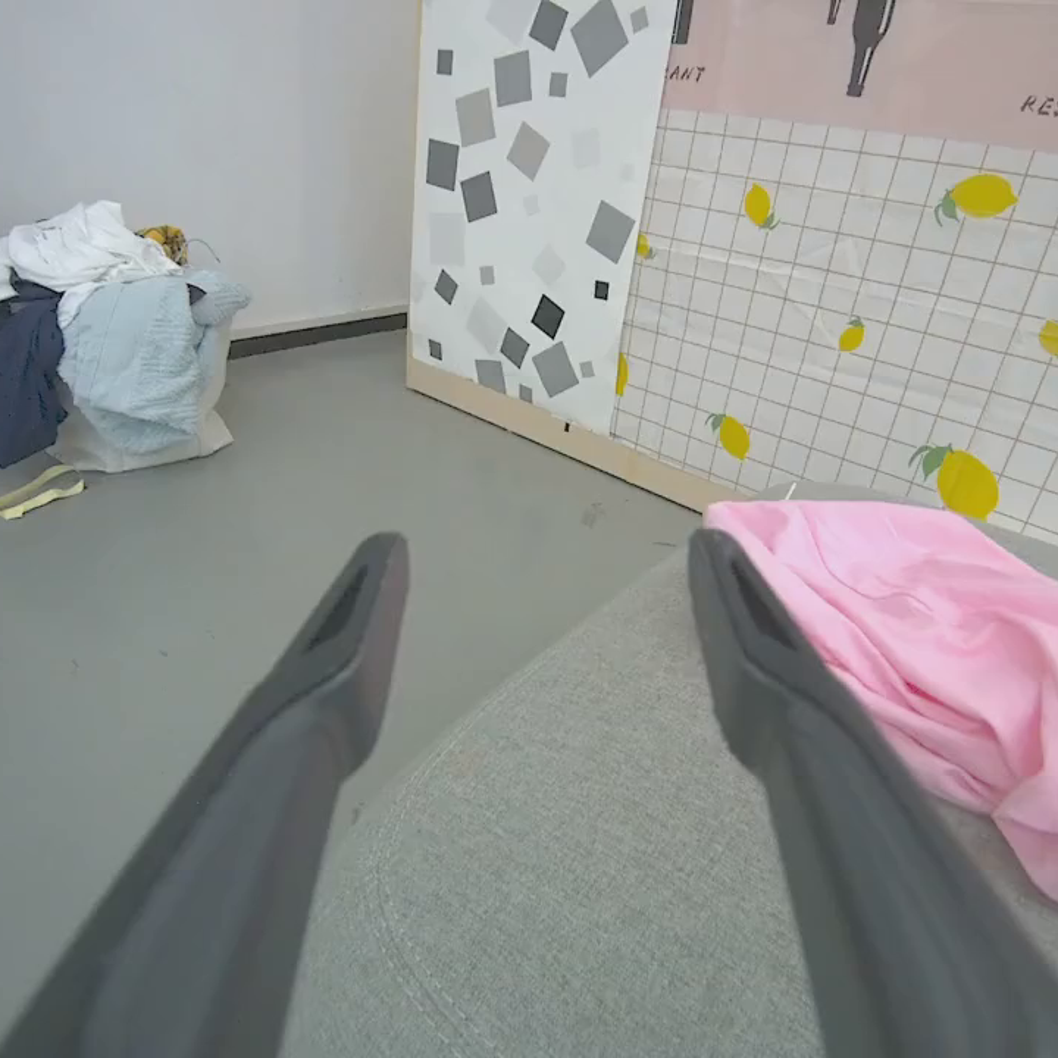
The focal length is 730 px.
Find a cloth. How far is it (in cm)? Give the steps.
Pixel: (8, 362)
Edges: (6, 300), (9, 465)
Size in the image = √((9 - 6)² + (465 - 300)²) = 165 px
True size ≈ 24.0 cm
Distance = focal length · true size / size in the image = 730 · 24.0 / 165 = 106.2 cm
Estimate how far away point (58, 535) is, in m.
1.038
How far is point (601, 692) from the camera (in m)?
0.326
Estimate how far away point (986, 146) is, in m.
0.791
